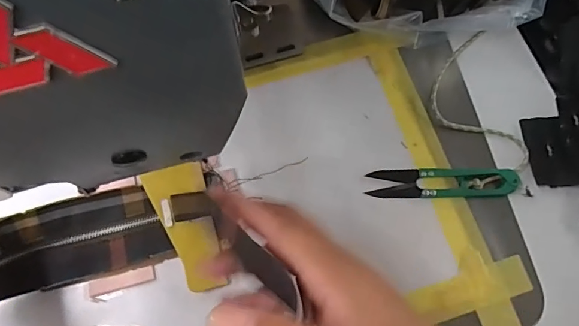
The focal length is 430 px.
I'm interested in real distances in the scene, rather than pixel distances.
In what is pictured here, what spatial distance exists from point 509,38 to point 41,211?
37.6 centimetres

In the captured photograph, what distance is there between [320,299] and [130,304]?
0.165 m

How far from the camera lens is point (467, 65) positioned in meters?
0.349

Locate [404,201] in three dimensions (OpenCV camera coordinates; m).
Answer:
(0.083, 0.028, 0.309)

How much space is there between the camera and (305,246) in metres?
0.192

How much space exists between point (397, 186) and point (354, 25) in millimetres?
124

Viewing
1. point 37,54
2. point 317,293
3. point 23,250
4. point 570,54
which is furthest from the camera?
point 570,54

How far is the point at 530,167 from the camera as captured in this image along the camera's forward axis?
12.30 inches

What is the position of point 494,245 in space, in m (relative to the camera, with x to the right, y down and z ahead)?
(0.143, 0.058, 0.297)

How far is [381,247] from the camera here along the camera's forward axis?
0.991 feet

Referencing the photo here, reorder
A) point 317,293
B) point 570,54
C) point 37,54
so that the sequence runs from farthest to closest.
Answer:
point 570,54, point 317,293, point 37,54

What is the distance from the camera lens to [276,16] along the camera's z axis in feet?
1.159

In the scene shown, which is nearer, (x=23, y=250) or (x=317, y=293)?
(x=317, y=293)

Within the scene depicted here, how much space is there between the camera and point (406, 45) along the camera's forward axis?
35.1 centimetres

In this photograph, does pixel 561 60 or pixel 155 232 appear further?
pixel 561 60

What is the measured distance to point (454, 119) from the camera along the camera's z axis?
1.080 feet

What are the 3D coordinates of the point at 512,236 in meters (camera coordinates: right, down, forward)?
(0.157, 0.052, 0.300)

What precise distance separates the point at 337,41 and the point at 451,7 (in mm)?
91

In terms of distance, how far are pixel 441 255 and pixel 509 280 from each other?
1.85 inches

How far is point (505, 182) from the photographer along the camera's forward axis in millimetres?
303

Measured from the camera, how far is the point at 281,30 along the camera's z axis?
35.1 cm

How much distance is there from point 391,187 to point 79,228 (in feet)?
0.721

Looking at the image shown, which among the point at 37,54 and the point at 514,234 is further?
the point at 514,234
